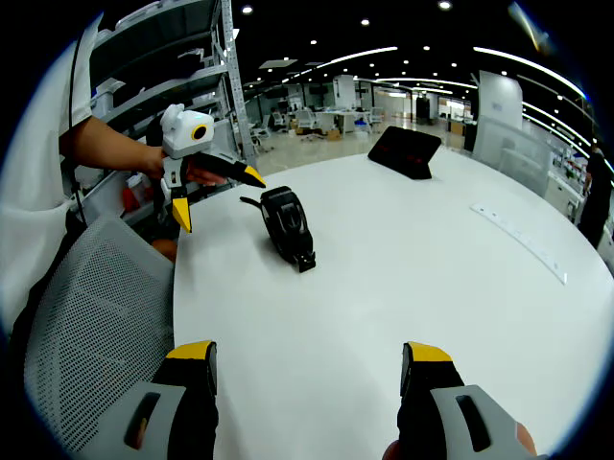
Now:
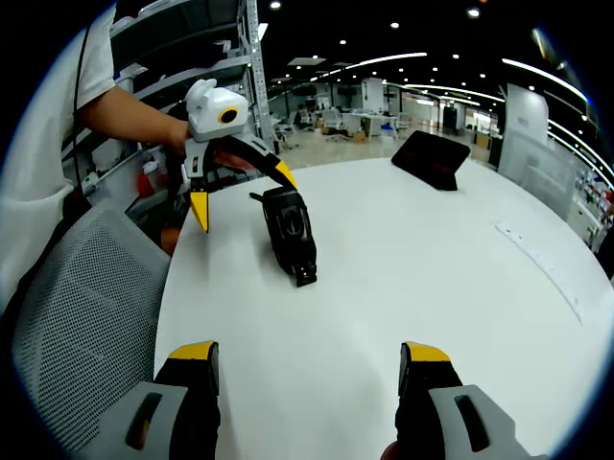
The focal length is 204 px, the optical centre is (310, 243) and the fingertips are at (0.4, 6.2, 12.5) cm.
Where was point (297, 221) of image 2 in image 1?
[296, 216]
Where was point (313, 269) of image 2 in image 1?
[312, 256]
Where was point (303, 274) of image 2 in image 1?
[304, 261]
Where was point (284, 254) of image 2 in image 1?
[285, 245]
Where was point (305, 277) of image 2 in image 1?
[306, 263]
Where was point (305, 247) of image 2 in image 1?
[303, 238]
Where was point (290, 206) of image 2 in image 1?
[288, 203]
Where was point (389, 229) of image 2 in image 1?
[373, 218]
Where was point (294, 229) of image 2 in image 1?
[293, 222]
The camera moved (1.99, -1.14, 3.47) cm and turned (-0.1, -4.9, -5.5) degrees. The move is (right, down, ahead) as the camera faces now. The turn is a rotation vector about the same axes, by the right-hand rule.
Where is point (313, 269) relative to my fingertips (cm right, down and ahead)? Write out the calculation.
Same point in image 1: (312, 256)
Lens distortion: small
Without the rotation = (312, 256) rotated by (0.1, 4.9, 5.5) degrees = (328, 257)
Parallax in x = 328 − 313 = 15 px
Pixels from centre = 328 − 310 = 18 px
Depth = (focal length × move right − pixels from centre × move ahead) ÷ parallax = (204 × 1.99 − 18 × 3.47) ÷ 15 = (405.96 − 62.46) ÷ 15 = 343.5 ÷ 15 = 22.9 cm
Right of the camera = (x − centre x) × depth ÷ focal length = (313 − 310) × 22.9 ÷ 204 = 0.3 cm
Down from the camera = (y − centre y) × depth ÷ focal length = (269 − 243) × 22.9 ÷ 204 = 2.9 cm
From the fingertips = (right, down, depth) − fingertips = (0.3, 2.9, 22.9) − (0.4, 6.2, 12.5) = (-0.1, -3.3, 10.4) cm
Between the fingers? no
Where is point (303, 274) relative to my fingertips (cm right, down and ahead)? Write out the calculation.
Same point in image 1: (304, 261)
Lens distortion: small
Without the rotation = (304, 261) rotated by (0.1, 4.9, 5.5) degrees = (320, 261)
Parallax in x = 320 − 303 = 17 px
Pixels from centre = 320 − 310 = 10 px
Depth = (focal length × move right − pixels from centre × move ahead) ÷ parallax = (204 × 1.99 − 10 × 3.47) ÷ 17 = (405.96 − 34.7) ÷ 17 = 371.26 ÷ 17 = 21.8 cm
Right of the camera = (x − centre x) × depth ÷ focal length = (303 − 310) × 21.8 ÷ 204 = -0.7 cm
Down from the camera = (y − centre y) × depth ÷ focal length = (274 − 243) × 21.8 ÷ 204 = 3.3 cm
From the fingertips = (right, down, depth) − fingertips = (-0.7, 3.3, 21.8) − (0.4, 6.2, 12.5) = (-1.1, -2.9, 9.3) cm
Between the fingers? no
